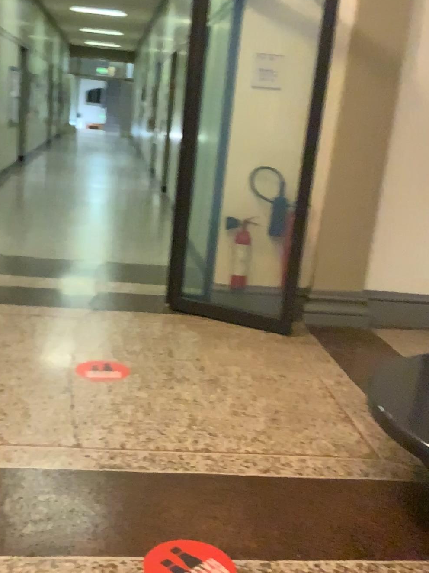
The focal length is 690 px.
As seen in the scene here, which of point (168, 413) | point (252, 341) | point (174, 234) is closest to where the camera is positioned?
point (168, 413)

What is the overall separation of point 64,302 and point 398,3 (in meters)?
3.00

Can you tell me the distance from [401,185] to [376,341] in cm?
114

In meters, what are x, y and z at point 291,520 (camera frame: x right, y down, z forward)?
(0.28, 0.85, 2.52)

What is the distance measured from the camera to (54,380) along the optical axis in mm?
3498

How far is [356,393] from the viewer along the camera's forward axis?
12.3 ft

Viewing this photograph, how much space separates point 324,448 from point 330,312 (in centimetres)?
196

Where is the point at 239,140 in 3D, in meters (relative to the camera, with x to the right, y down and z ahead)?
(0.17, -1.01, 4.82)

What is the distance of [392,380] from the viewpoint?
278cm

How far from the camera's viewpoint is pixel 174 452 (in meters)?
2.93

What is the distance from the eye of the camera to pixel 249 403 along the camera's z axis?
351 centimetres

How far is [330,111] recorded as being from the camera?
4749mm

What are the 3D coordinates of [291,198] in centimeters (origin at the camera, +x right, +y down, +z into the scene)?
(54, -62, 490)

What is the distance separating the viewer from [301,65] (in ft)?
15.5

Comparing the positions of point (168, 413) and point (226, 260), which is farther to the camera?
point (226, 260)

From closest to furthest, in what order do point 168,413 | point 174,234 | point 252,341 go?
point 168,413
point 252,341
point 174,234

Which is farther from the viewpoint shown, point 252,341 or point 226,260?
point 226,260

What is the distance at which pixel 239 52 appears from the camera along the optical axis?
4643 millimetres

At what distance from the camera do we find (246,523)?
8.09 ft

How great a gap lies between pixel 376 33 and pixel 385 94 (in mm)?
409

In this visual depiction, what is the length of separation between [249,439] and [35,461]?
96 centimetres

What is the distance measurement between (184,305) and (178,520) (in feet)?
8.56
